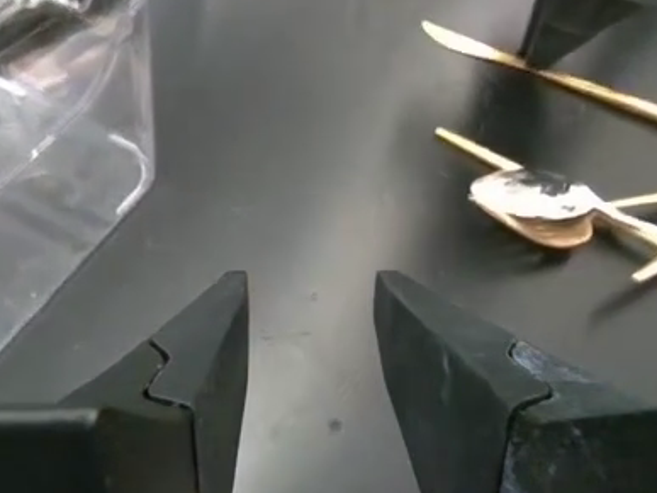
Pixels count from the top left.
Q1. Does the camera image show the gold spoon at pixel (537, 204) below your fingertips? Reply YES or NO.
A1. NO.

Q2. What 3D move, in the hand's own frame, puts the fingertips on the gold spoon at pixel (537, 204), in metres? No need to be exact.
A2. Go 0.12 meters right, 0.04 meters down and 0.15 meters forward.

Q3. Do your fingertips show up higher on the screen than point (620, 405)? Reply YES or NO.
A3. YES.

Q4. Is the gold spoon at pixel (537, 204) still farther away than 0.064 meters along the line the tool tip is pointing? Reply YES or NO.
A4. YES

